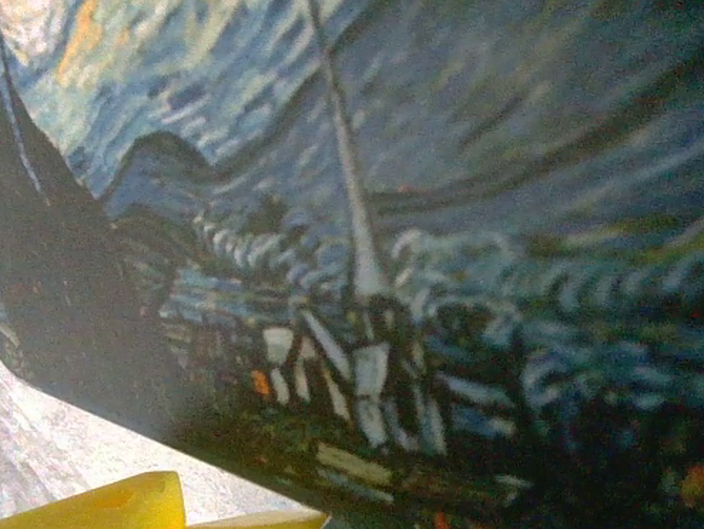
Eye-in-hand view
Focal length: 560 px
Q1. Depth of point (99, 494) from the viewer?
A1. 0.079 m.

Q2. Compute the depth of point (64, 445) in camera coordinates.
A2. 0.327 m.

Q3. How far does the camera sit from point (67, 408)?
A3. 0.303 m.

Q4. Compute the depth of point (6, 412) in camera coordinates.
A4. 0.386 m.

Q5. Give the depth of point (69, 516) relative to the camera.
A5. 0.071 m.

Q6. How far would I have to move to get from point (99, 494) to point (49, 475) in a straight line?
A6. 0.354 m.

